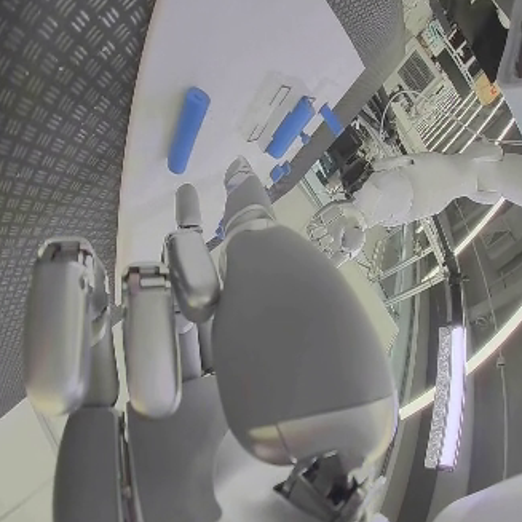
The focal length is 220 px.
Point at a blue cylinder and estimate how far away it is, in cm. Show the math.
Position in the image: (187, 128)
Edge pixels: (174, 173), (199, 89)
Apparent size = √((199 - 174)² + (173 - 89)²) = 88 px
True size ≈ 5.2 cm
Distance from the camera = focal length · true size / apparent size = 220 · 5.2 / 88 = 13.0 cm
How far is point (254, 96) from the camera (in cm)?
16.6
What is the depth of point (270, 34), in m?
0.118
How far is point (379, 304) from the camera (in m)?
1.145
